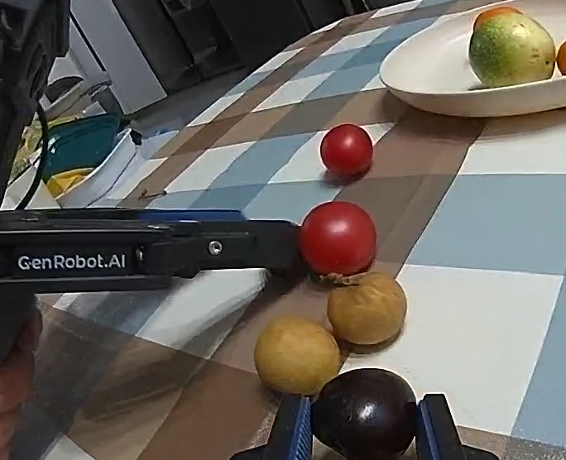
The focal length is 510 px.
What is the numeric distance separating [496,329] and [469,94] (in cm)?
13.4

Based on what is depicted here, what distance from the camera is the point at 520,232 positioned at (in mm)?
183

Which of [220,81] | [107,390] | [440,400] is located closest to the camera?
[440,400]

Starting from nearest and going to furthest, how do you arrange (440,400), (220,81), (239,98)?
(440,400), (239,98), (220,81)

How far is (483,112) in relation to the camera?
0.244 meters

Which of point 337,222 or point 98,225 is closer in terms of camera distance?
point 98,225

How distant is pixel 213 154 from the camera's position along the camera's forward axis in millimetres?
430

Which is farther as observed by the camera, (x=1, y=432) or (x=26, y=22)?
(x=1, y=432)

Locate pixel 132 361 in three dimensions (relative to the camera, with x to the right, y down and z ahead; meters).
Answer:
(-0.076, 0.063, 0.240)

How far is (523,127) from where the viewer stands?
0.243m

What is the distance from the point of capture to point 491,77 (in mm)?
252

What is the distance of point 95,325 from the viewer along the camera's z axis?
290 millimetres

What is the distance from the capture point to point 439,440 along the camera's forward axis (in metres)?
0.091

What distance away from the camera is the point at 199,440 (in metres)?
0.175

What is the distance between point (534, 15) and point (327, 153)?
0.225 meters

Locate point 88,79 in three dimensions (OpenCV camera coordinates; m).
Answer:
(-0.858, -0.663, 2.045)

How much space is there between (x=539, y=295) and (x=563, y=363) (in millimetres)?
31

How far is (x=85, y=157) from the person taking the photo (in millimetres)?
896

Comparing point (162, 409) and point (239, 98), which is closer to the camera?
point (162, 409)

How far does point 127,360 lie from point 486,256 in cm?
17.6

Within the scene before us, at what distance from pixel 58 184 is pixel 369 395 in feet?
2.828

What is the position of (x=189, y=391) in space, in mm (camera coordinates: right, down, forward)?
(-40, 65, 200)

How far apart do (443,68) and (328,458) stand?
0.297 meters
